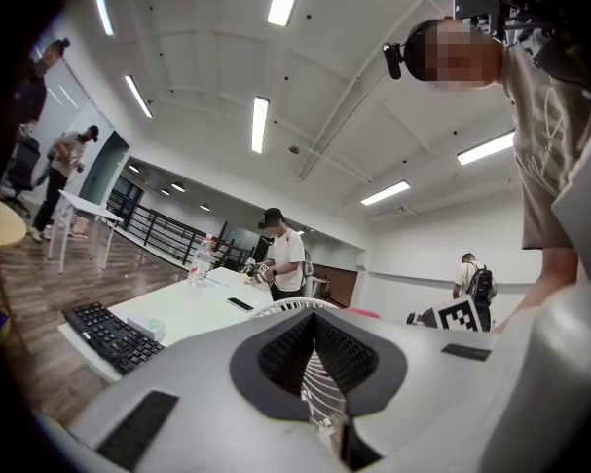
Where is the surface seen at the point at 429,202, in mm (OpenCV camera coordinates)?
(2810, -713, 2304)

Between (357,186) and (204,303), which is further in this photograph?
(357,186)

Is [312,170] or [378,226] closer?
[312,170]

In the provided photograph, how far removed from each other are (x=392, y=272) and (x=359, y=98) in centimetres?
360.1

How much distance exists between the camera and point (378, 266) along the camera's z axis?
3618mm

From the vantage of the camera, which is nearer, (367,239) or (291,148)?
(291,148)

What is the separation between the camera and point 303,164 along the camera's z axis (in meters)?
3.206

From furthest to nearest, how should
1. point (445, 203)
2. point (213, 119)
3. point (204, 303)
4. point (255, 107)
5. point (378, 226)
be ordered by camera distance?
point (378, 226), point (213, 119), point (445, 203), point (255, 107), point (204, 303)

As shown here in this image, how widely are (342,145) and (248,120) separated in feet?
6.805

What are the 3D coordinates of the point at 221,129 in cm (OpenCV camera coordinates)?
(-190.9, -263.4, 299.4)

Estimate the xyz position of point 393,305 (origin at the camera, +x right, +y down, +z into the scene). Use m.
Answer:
(2.220, 1.629, 2.758)

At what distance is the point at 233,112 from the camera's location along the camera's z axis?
2.481 m

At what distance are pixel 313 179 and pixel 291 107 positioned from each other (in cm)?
193.3

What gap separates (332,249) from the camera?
17.509ft

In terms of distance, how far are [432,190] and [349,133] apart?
2079mm

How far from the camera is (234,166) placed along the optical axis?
3420mm

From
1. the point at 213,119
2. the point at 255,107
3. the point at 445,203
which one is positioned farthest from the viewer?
the point at 213,119

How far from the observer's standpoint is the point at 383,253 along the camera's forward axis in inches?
141.97

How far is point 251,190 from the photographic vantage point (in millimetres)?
3522

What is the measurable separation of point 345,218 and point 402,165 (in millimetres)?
2209

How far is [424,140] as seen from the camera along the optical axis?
150.8 cm

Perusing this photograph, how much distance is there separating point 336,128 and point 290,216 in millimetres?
2273

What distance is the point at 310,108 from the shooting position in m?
2.024
